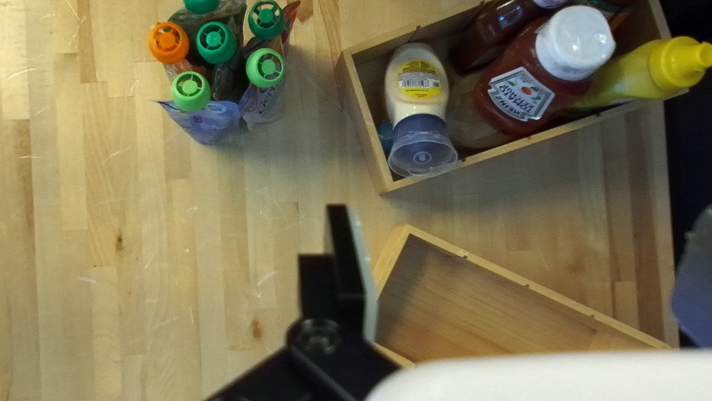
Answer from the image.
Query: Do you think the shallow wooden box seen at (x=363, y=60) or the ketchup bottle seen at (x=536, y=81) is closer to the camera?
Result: The ketchup bottle sits closer.
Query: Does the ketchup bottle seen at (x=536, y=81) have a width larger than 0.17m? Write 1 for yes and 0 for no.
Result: 0
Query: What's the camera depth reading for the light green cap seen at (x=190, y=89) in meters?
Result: 0.488m, roughly.
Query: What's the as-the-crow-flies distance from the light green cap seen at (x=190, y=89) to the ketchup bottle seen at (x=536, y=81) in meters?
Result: Roughly 0.288m.
